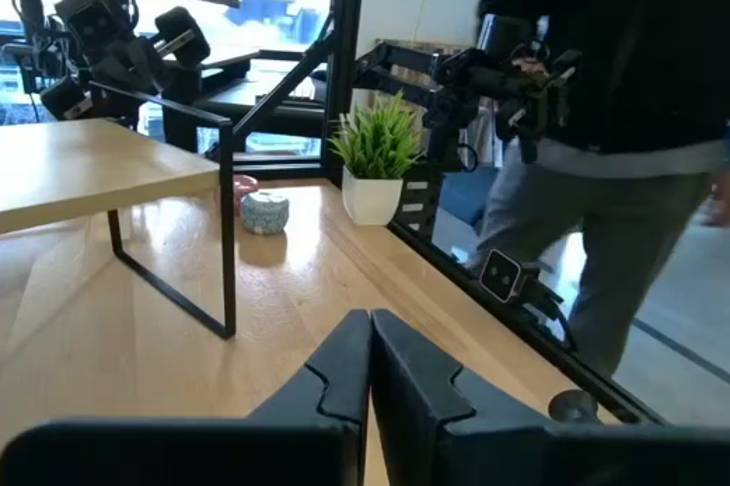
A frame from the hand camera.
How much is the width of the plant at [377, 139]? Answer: Roughly 9.7 centimetres.
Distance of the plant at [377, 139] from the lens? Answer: Roughly 56.7 centimetres.
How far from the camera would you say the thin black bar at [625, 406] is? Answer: It's roughly 34.4 centimetres from the lens.
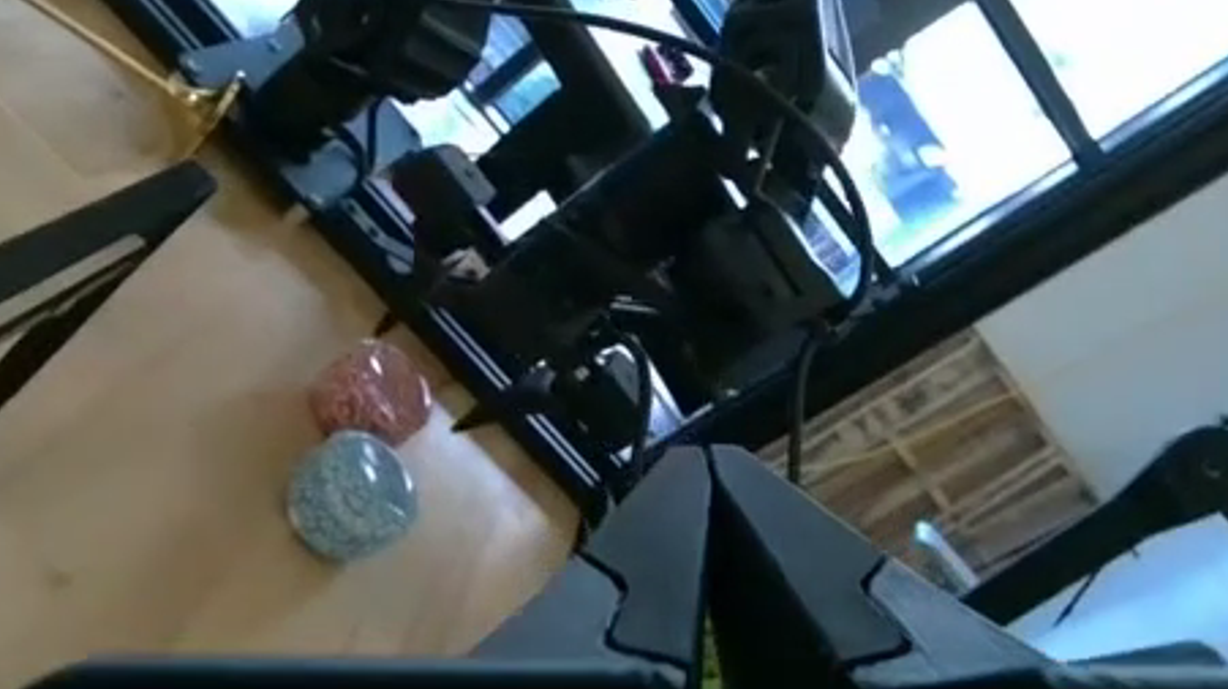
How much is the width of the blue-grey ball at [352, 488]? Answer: Roughly 6.1 centimetres.
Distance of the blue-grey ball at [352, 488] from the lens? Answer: Roughly 43.2 centimetres.
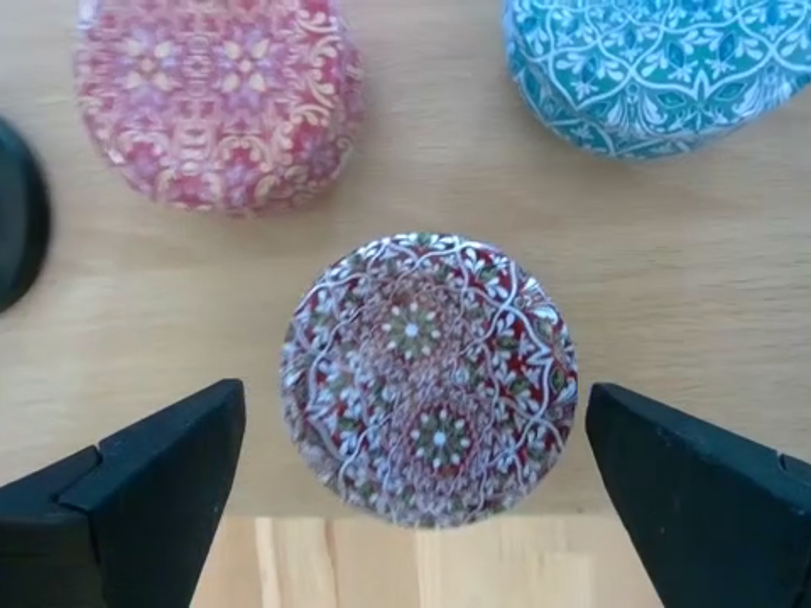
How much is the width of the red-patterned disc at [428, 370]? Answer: Roughly 6.0 centimetres.
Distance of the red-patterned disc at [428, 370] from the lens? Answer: Roughly 11.2 centimetres.
